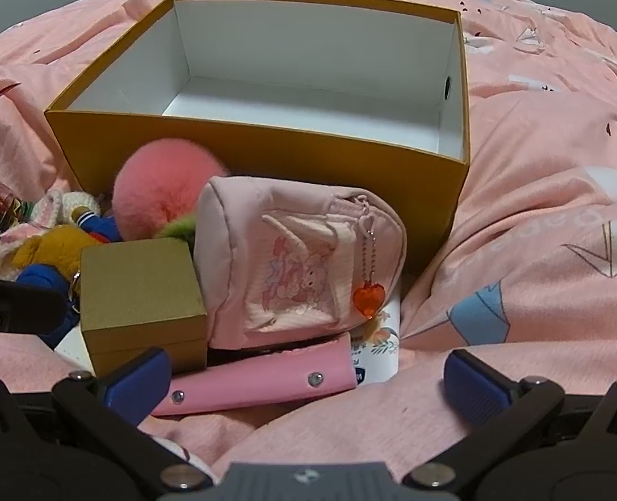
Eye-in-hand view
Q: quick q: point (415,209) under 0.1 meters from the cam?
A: no
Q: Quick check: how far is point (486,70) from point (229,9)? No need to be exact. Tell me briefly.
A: Approximately 0.41 meters.
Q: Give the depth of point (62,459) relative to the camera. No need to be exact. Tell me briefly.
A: 0.05 meters, roughly.
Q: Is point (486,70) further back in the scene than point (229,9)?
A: yes
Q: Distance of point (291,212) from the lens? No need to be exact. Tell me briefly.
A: Roughly 0.20 meters from the viewpoint.
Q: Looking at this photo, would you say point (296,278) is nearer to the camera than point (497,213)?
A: yes
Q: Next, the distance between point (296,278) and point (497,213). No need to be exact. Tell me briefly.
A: It's about 0.16 meters.
